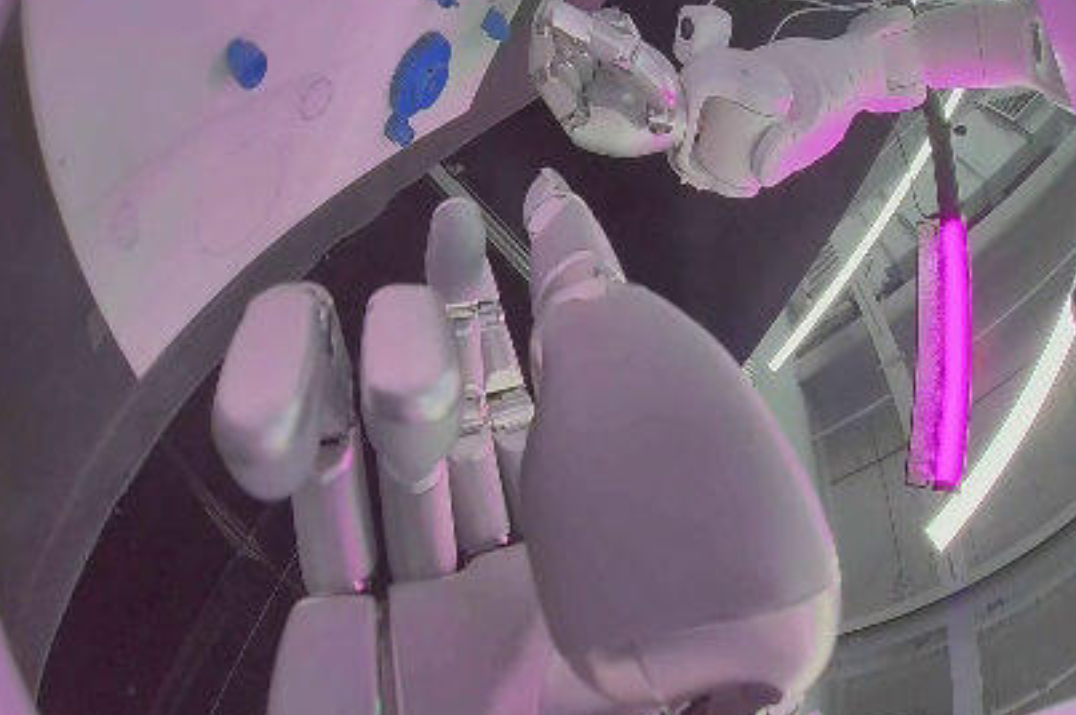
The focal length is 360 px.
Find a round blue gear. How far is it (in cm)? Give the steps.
Location: (420, 78)
Edges: (401, 115), (440, 36)
Span in pixels = √((440 − 401)² + (115 − 36)²) = 88 px
True span ≈ 5.9 cm
Distance from the camera = focal length × true span ÷ span in pixels = 360 × 5.9 ÷ 88 = 24.1 cm
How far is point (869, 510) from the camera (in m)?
2.329
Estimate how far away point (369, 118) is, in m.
0.240
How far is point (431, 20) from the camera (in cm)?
22.7
